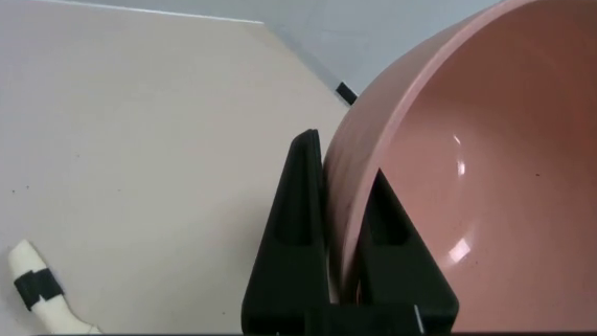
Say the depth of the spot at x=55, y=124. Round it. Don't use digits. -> forty centimetres
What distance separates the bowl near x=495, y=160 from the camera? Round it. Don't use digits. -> sixteen centimetres
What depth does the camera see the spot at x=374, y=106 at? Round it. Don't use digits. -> nine centimetres
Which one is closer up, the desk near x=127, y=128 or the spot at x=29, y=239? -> the spot at x=29, y=239
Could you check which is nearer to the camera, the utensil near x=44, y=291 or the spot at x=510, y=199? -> the spot at x=510, y=199
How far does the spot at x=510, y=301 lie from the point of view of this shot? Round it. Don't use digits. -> sixteen centimetres
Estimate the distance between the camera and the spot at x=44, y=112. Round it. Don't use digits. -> forty-one centimetres
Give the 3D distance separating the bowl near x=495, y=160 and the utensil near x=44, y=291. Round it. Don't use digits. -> thirty-three centimetres
